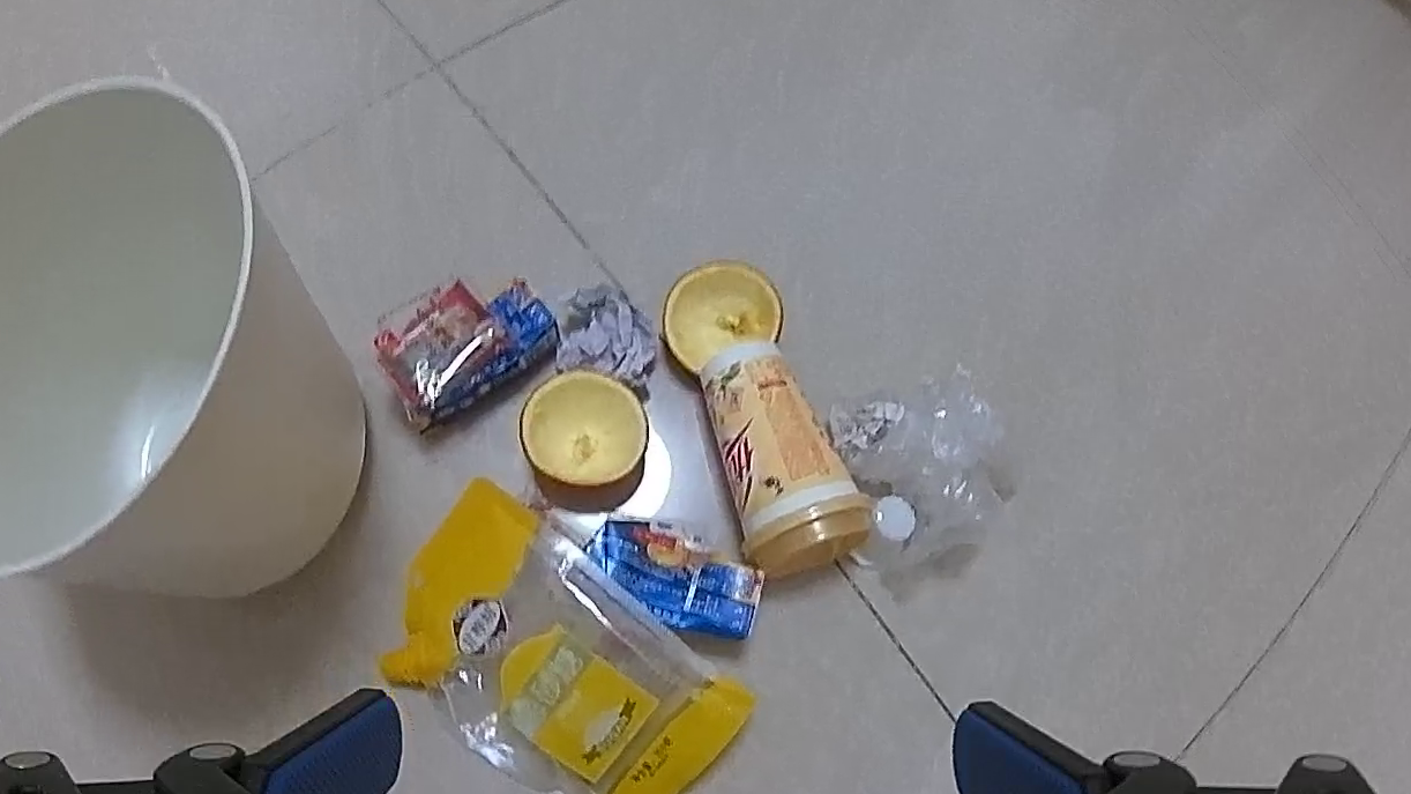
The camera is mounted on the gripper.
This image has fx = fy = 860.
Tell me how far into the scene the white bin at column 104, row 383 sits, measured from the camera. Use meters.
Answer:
The white bin at column 104, row 383 sits 0.466 m from the camera.
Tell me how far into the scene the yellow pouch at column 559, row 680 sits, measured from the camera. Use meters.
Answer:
The yellow pouch at column 559, row 680 sits 0.479 m from the camera.
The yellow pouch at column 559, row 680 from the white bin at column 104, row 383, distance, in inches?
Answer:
As the crow flies, the yellow pouch at column 559, row 680 to the white bin at column 104, row 383 is 14.0 in.
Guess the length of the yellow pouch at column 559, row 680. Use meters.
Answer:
The longest visible dimension of the yellow pouch at column 559, row 680 is 0.211 m.
